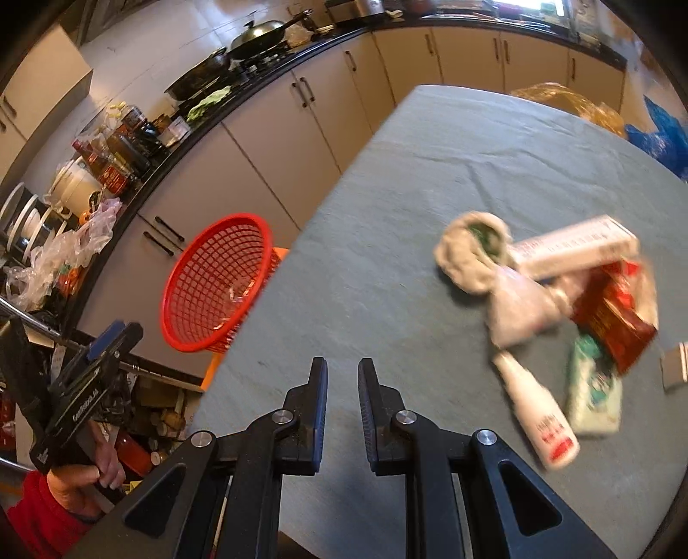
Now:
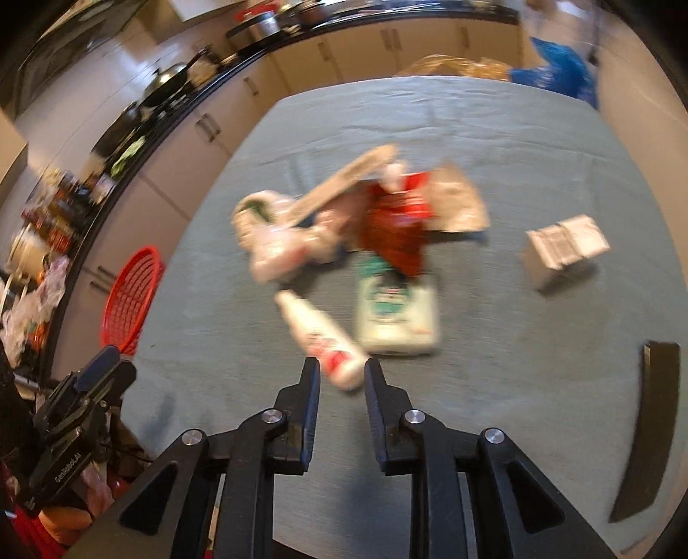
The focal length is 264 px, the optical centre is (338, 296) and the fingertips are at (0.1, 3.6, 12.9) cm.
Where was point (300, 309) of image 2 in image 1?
[530, 384]
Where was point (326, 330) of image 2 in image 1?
[555, 414]
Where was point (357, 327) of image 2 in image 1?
[572, 409]
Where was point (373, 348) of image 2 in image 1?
[580, 432]
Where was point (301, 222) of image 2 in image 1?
[544, 279]
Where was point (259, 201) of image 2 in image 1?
[492, 229]
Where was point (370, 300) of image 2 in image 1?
[589, 385]
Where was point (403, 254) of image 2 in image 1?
[625, 351]
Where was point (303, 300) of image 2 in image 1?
[528, 372]
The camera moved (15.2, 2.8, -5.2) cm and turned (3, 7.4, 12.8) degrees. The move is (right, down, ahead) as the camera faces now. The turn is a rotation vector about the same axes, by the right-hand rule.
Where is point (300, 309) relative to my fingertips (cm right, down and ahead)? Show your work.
In image 1: (530, 384)
Lens distortion: too large to triangulate
Depth ≈ 20.2 cm
Right of the camera = (x - centre x) · depth / focal length = (300 - 338) · 20.2 / 264 = -2.9 cm
Down from the camera = (y - centre y) · depth / focal length = (309 - 296) · 20.2 / 264 = 1.0 cm
Offset = (right, down, depth) - fingertips = (-2.9, 1.0, 20.2) - (0.1, 3.6, 12.9) = (-3.0, -2.6, 7.3) cm
Would closing now pinch that exact spot? no
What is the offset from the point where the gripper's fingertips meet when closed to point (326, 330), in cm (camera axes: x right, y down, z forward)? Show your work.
In image 1: (555, 414)
Lens distortion: too large to triangulate
Depth ≈ 18.3 cm
Right of the camera = (x - centre x) · depth / focal length = (326 - 338) · 18.3 / 264 = -0.8 cm
Down from the camera = (y - centre y) · depth / focal length = (330 - 296) · 18.3 / 264 = 2.4 cm
Offset = (right, down, depth) - fingertips = (-0.8, 2.4, 18.3) - (0.1, 3.6, 12.9) = (-0.9, -1.2, 5.4) cm
Would closing now pinch that exact spot? no
